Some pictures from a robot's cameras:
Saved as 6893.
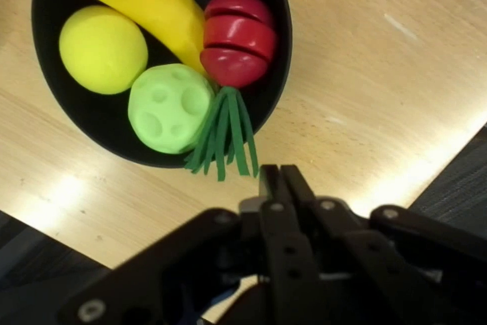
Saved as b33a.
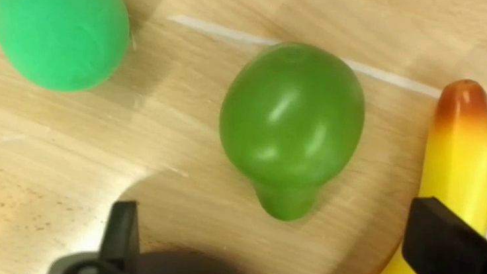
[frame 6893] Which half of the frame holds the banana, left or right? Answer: left
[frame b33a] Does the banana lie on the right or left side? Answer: right
